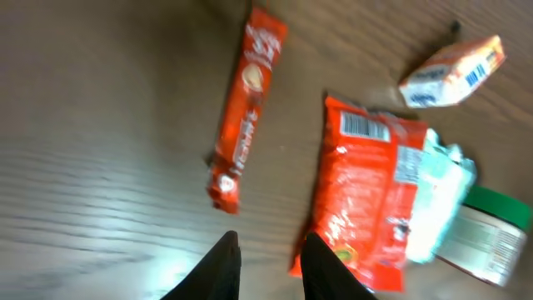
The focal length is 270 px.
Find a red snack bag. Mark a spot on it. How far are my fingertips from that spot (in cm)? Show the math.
Where the fingertips would meet: at (265, 246), depth ~ 9.5 cm
Red snack bag: at (265, 32), depth ~ 20.3 cm
Ahead = object depth - fingertip depth = 20.3 - 9.5 = 10.8 cm
Right of the fingertips ~ -0.1 cm
Down from the fingertips ~ -12.3 cm
Total distance = sqrt(ahead**2 + right**2 + down**2) = sqrt(10.8**2 + (-0.1)**2 + (-12.3)**2) = 16.4 cm
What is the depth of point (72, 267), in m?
0.186
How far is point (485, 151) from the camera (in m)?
0.321
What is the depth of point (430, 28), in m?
0.268
